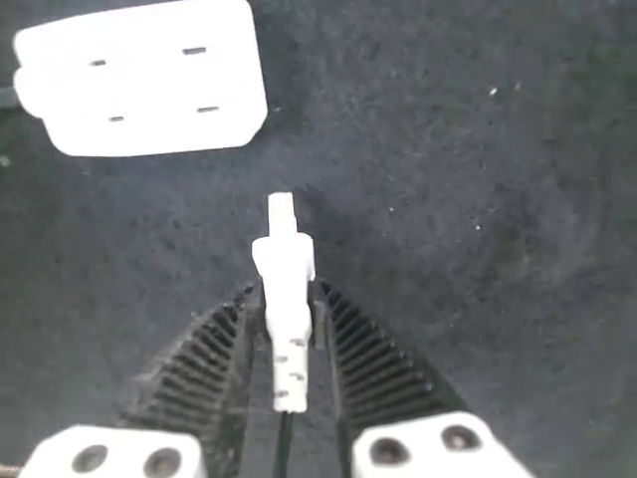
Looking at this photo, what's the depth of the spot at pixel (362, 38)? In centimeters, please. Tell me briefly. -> 10.6 cm or so.
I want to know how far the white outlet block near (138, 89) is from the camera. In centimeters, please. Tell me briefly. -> About 9.8 cm.
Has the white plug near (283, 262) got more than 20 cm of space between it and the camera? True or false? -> False.
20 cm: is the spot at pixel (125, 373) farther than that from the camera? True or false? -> False.
